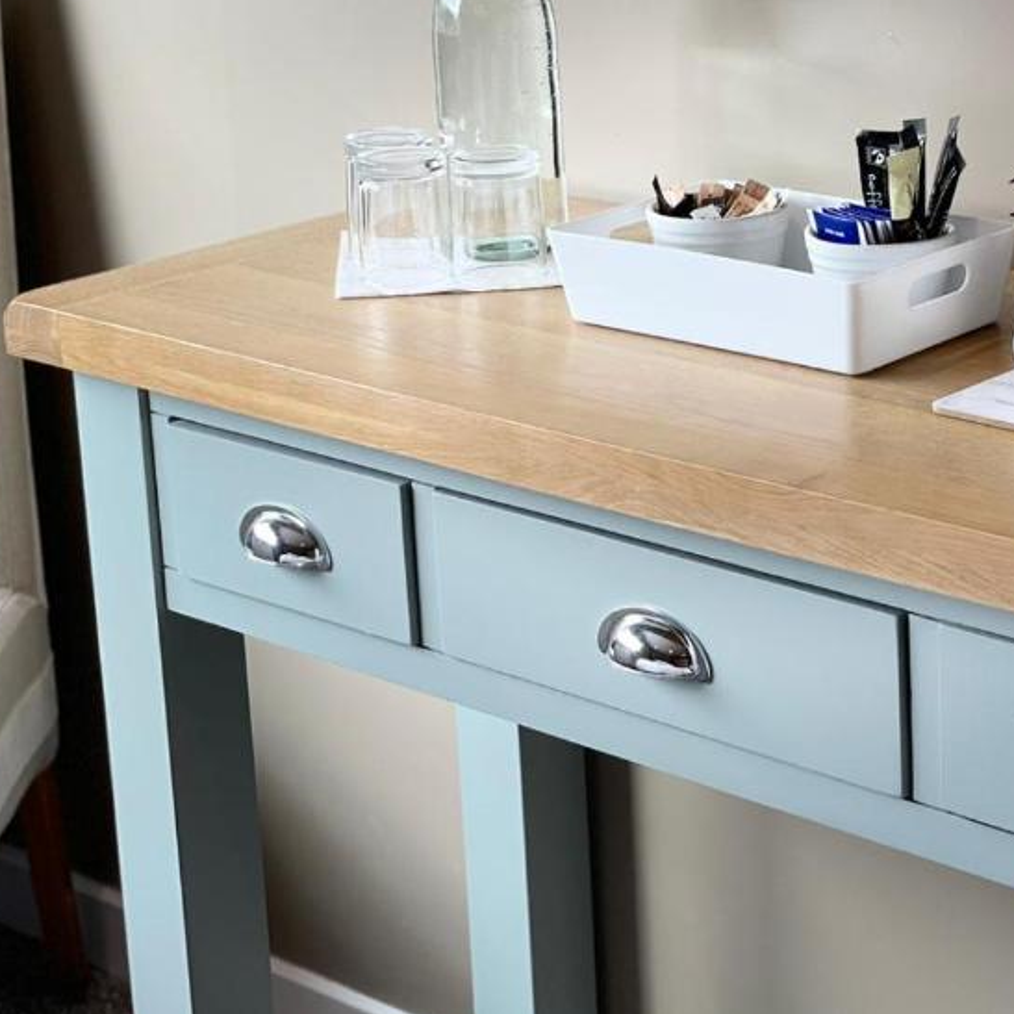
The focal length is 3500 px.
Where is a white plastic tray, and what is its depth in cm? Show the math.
Position in the image: (781, 290)
Edges: (564, 282), (996, 301)
Apparent span = √((996 − 564)² + (301 − 282)²) = 432 px
Actual span ≈ 23.9 cm
Distance = focal length × actual span / apparent span = 3500 × 23.9 / 432 = 193.6 cm
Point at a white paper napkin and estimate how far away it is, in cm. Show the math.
Position in the image: (440, 277)
Edges: (334, 277), (558, 278)
Apparent span = √((558 − 334)² + (278 − 277)²) = 224 px
Actual span ≈ 13.3 cm
Distance = focal length × actual span / apparent span = 3500 × 13.3 / 224 = 207.8 cm
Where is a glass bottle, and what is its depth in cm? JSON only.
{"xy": [495, 50], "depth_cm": 217.6}
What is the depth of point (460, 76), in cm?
218.6
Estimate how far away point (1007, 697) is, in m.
1.688
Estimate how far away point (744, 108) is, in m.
2.212
